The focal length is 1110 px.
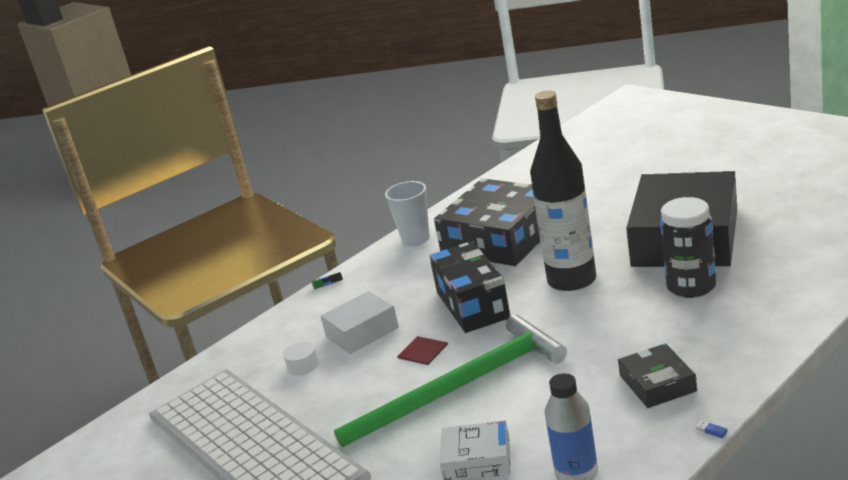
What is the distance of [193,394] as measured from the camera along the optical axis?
157.2 centimetres

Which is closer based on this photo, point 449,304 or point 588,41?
point 449,304

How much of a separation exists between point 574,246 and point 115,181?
134.6 centimetres

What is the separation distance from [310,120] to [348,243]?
3.752ft

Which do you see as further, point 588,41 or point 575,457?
point 588,41

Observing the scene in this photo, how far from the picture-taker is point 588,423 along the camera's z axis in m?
1.259

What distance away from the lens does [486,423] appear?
1.371 m

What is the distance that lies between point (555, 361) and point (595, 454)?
8.97 inches

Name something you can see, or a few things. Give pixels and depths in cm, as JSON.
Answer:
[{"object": "USB stick", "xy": [712, 429], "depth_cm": 131.7}, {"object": "box", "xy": [470, 286], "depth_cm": 158.7}]

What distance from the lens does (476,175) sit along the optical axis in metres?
3.738

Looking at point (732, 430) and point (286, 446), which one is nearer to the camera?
point (732, 430)

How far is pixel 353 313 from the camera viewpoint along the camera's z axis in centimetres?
164.1

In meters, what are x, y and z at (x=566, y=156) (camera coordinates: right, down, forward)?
(0.202, -0.118, 1.572)

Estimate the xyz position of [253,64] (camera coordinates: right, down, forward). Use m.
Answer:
(-0.757, -0.780, 4.929)

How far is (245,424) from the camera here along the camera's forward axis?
1.485 metres

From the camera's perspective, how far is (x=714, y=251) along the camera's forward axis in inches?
64.16

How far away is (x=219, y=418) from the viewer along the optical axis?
1508mm

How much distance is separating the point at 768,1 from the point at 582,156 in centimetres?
275.7
